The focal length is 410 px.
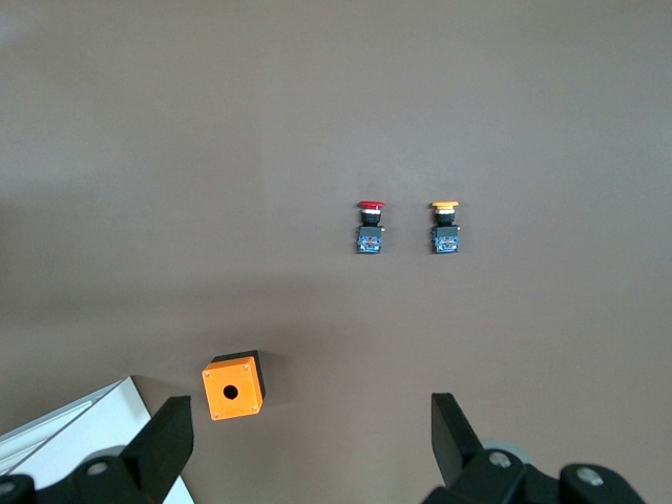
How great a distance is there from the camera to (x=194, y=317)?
25.34 inches

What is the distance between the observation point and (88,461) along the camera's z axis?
0.105 meters

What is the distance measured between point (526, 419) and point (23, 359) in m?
0.821

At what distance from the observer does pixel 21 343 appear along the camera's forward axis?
2.121 ft

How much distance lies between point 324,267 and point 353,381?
7.52 inches

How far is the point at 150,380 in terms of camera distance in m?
0.653

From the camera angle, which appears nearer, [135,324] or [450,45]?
[450,45]

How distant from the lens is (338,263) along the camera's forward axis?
25.02 inches

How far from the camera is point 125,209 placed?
2.059 feet

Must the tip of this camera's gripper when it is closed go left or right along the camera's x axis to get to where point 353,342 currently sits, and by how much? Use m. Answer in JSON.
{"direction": "right", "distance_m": 0.034}

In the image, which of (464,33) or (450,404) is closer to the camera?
(450,404)

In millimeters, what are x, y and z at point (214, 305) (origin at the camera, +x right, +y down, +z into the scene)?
(-196, 81, 642)

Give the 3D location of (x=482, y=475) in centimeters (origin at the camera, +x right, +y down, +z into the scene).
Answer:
(3.5, 5.4, 9.9)

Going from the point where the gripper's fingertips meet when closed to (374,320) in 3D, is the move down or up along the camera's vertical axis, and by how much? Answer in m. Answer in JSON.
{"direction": "down", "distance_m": 0.046}

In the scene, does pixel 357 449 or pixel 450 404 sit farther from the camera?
pixel 357 449

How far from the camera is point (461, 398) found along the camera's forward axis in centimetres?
65.6

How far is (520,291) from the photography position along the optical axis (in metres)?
0.640

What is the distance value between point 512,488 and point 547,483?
0.048ft

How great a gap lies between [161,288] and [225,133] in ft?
0.857

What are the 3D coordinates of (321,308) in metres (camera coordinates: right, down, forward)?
(-0.026, 0.086, 0.642)

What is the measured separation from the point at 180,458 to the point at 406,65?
607 millimetres

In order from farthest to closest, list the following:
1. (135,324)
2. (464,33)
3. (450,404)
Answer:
1. (135,324)
2. (464,33)
3. (450,404)

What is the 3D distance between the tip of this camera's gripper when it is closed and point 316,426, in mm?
545

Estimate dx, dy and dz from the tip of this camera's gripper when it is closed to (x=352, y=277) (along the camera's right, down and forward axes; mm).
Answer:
(32, -22, 474)

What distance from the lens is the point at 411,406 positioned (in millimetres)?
657

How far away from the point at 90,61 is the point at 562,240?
773mm

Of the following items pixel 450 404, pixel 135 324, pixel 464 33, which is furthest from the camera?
pixel 135 324
